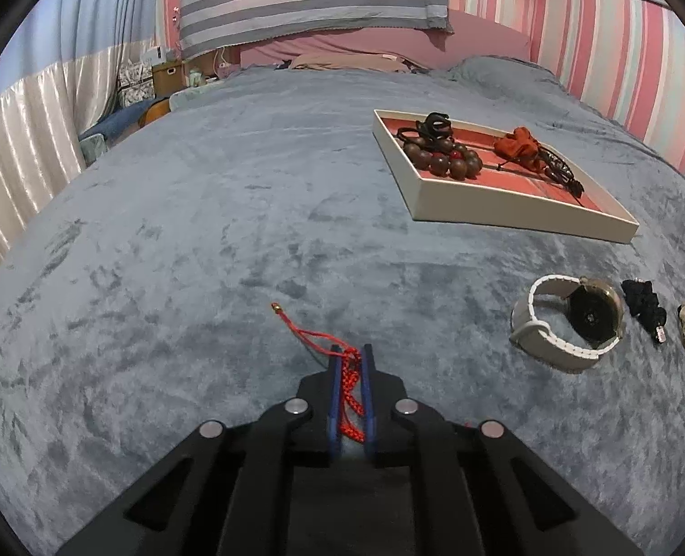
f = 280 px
> What depth does the camera see pixel <297, 57> at, in centimeters? Format: JSON
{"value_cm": 127.6}
> What depth does the camera see pixel <294, 96> at, in centimeters? Format: JSON
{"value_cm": 57.5}
> What depth does the camera see pixel <408, 384> at, in centimeters? Format: JSON
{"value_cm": 11.8}
